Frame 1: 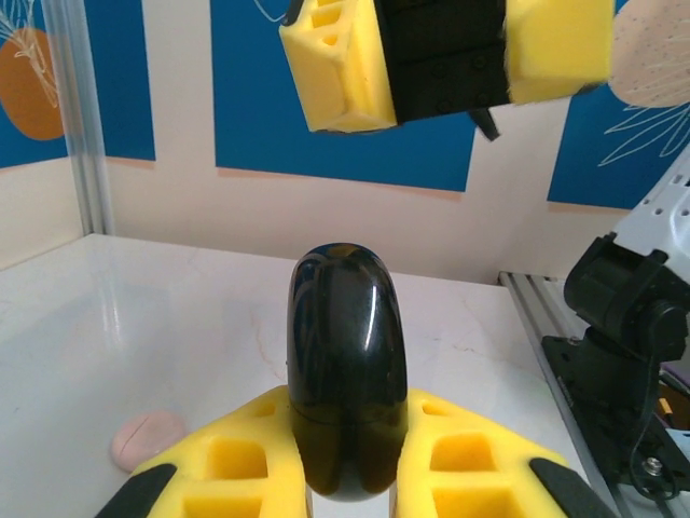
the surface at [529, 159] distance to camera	63.2 cm
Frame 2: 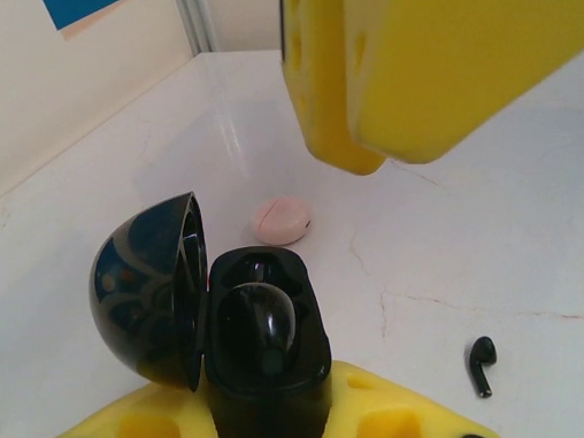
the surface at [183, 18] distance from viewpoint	80.5 cm
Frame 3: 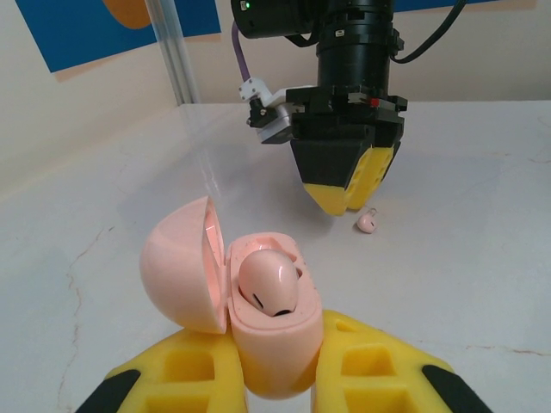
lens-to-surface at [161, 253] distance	6.7 cm
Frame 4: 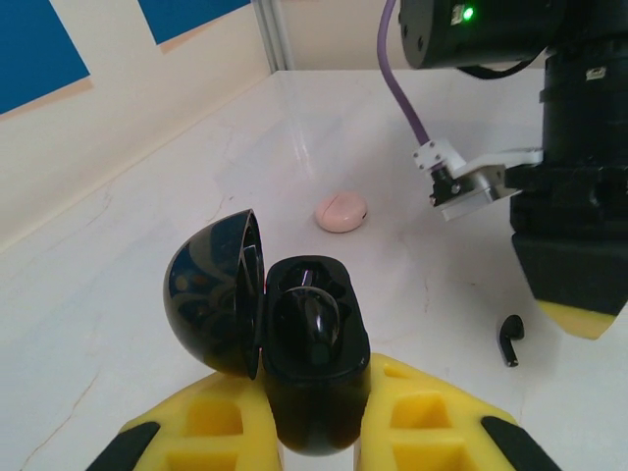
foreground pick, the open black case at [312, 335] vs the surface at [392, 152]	the open black case at [312, 335]
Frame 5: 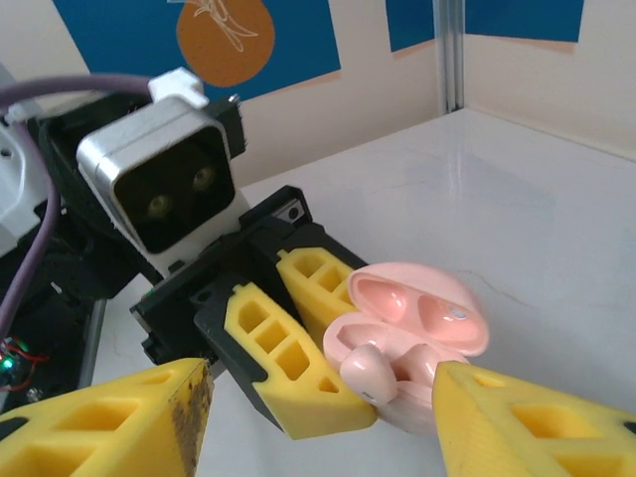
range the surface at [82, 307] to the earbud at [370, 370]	49.1 cm
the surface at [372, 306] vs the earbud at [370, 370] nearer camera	the earbud at [370, 370]
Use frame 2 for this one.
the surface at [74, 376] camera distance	30.2 cm
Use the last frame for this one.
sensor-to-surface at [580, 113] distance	57.3 cm
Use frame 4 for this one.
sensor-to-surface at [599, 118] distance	18.2 cm
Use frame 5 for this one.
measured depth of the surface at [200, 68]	65.7 cm
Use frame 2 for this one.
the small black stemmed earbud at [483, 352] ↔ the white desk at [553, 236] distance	11.9 cm
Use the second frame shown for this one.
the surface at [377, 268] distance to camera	33.1 cm
